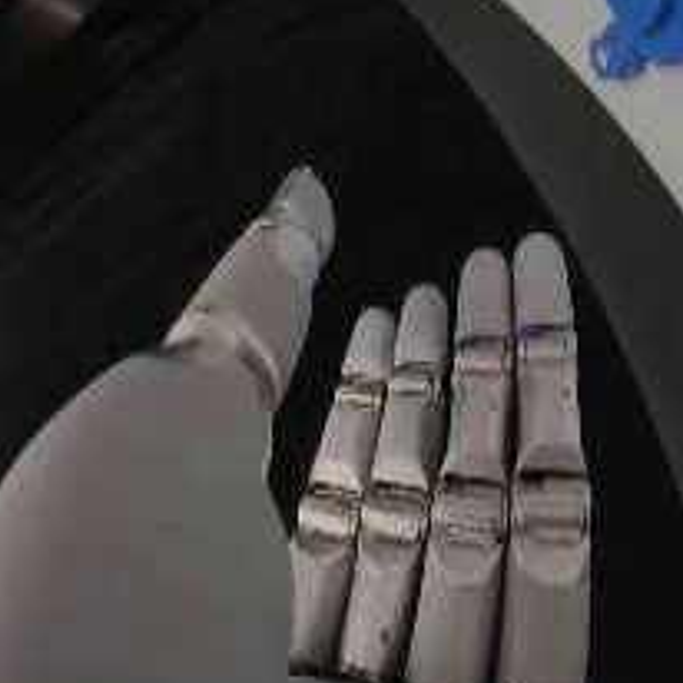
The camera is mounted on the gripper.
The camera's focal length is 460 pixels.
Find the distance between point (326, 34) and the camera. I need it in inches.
36.2 inches

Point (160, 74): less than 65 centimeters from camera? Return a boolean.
False

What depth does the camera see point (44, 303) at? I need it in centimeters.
94.2 centimeters

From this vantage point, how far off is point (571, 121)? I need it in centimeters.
25.7 centimeters

